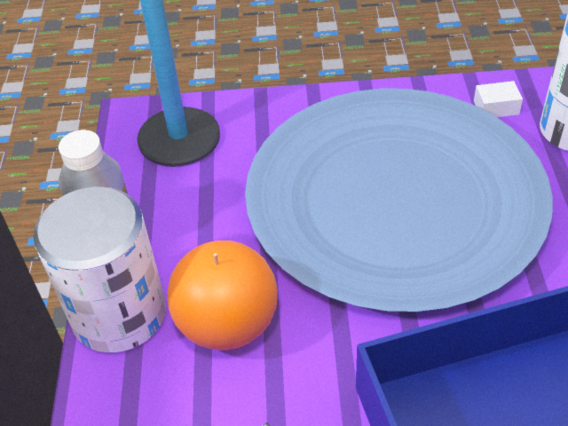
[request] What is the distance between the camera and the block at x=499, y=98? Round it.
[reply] 74 centimeters
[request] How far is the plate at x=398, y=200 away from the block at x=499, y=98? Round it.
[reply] 15 centimeters
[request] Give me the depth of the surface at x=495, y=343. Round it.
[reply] 57 centimeters
